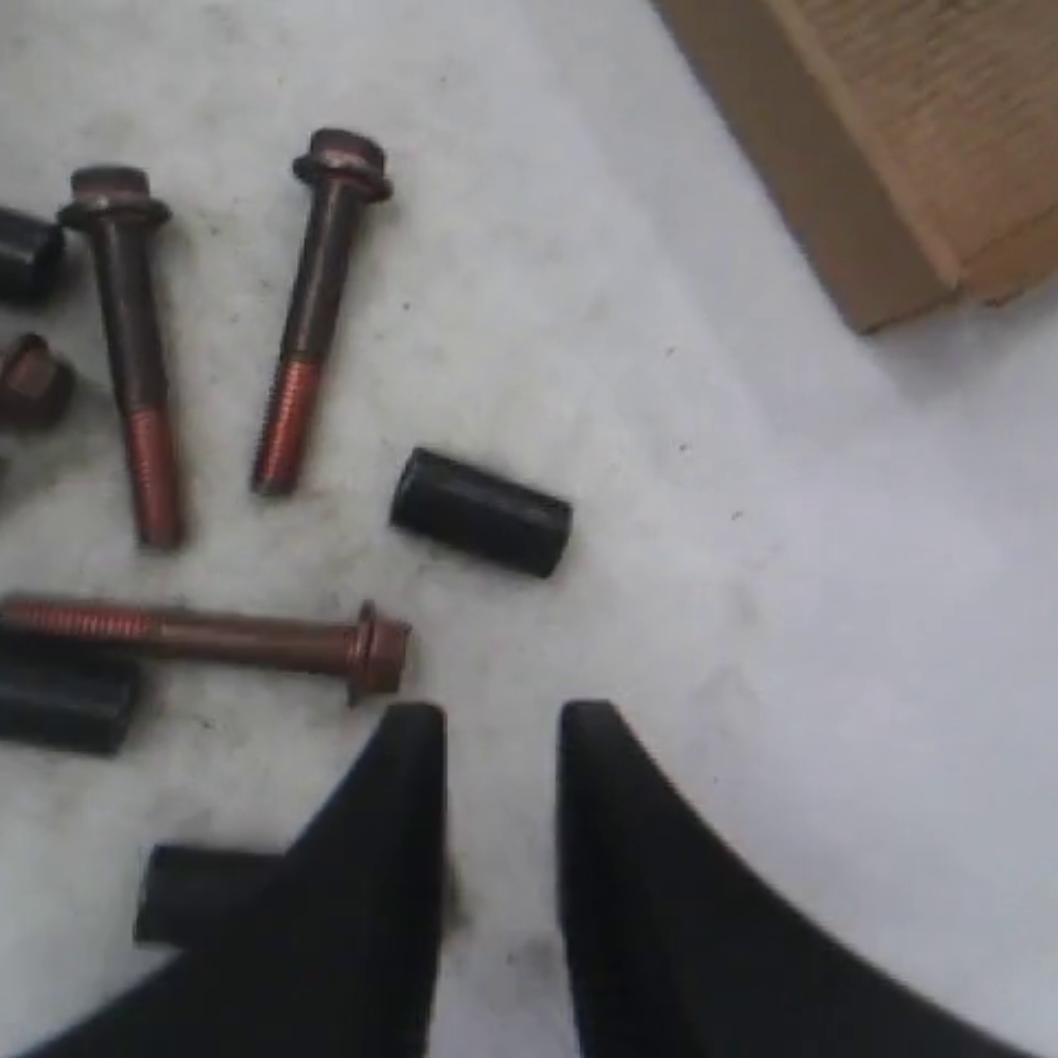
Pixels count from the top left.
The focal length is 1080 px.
Ignore everything else; how wide is the lone sleeve near (483,514)?
Answer:
1.7 cm
Check the length of the lone sleeve near (483,514).
Answer:
3.5 cm
How far is the half-hidden sleeve near (206,893) away from the lone sleeve near (483,514)?
Answer:
8.3 cm
